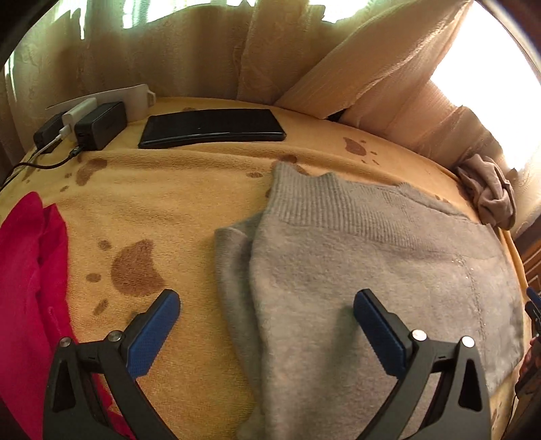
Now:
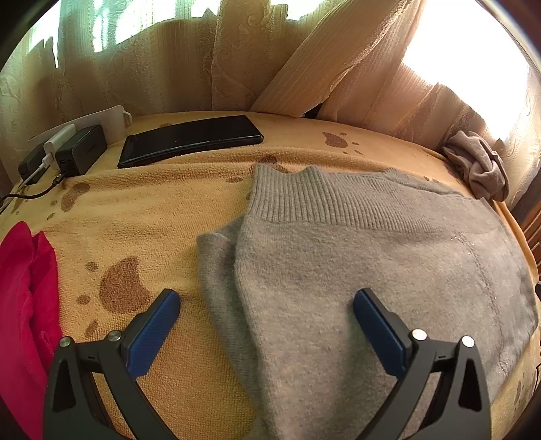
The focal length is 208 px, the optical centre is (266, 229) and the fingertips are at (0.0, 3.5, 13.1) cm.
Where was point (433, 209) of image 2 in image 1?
[439, 229]
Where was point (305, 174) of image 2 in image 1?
[323, 179]
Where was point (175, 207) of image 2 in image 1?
[194, 195]
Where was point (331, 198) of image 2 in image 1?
[346, 206]
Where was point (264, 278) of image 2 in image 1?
[276, 276]
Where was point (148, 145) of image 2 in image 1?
[170, 128]
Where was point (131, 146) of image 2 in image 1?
[152, 127]
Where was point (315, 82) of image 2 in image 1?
[343, 88]
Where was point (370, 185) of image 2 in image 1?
[383, 198]
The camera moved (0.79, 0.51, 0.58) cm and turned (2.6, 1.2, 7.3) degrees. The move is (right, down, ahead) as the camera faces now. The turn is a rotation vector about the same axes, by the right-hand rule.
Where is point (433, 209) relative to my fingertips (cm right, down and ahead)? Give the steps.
Same point in image 1: (439, 229)
Lens distortion: too large to triangulate
Depth by eye: about 17.5 cm
Right of the camera: about 18.7 cm
Down from the camera: about -2.2 cm
From the fingertips = (right, down, depth) - fingertips = (18.7, -2.2, 17.5) - (0.0, 3.5, 13.1) = (18.7, -5.7, 4.4) cm
Between the fingers? no
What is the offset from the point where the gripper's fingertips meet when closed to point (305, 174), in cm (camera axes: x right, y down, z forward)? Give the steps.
Same point in image 1: (323, 179)
Lens distortion: small
Without the rotation = (323, 179) rotated by (-2.6, -1.2, -7.3) degrees = (312, 183)
Shift in y = 183 - 174 = 9 px, too small to triangulate
Depth by eye: about 16.5 cm
Right of the camera: about 3.2 cm
Down from the camera: about -4.5 cm
From the fingertips = (right, down, depth) - fingertips = (3.2, -4.5, 16.5) - (0.0, 3.5, 13.1) = (3.2, -8.0, 3.4) cm
Between the fingers? no
